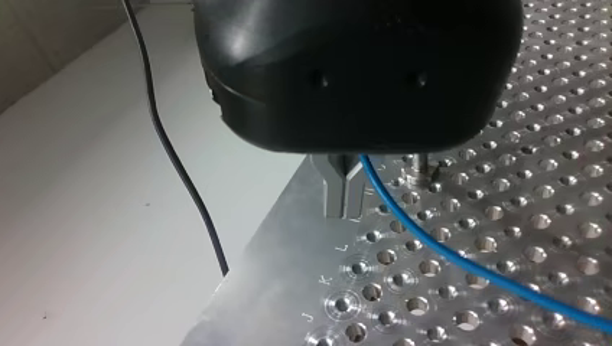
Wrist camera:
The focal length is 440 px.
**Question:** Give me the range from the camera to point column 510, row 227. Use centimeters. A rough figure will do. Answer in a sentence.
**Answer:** The camera is separated from point column 510, row 227 by 21 centimeters.

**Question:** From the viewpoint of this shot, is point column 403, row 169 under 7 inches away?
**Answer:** No

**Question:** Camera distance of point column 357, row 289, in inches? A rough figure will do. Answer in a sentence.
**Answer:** Point column 357, row 289 appears at a camera distance of 8 inches.

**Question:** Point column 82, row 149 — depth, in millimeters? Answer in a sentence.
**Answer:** The camera is separated from point column 82, row 149 by 1669 millimeters.

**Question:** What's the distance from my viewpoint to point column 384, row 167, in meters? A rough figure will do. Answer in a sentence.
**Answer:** In this image, the depth of point column 384, row 167 is roughly 0.25 meters.

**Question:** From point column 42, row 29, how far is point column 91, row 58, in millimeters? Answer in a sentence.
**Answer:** A straight line from point column 42, row 29 to point column 91, row 58 would be 291 millimeters long.

